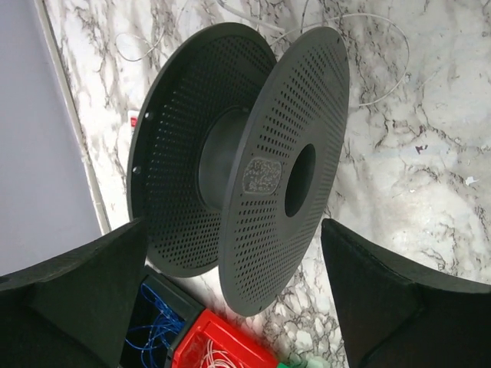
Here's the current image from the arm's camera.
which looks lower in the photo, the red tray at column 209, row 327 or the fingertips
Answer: the red tray at column 209, row 327
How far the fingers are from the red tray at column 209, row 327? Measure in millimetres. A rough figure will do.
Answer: about 317 millimeters
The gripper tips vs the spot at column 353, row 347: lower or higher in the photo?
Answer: higher
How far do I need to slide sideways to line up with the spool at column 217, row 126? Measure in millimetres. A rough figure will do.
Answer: left by 14 millimeters
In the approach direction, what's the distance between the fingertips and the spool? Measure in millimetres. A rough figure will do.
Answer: about 86 millimeters
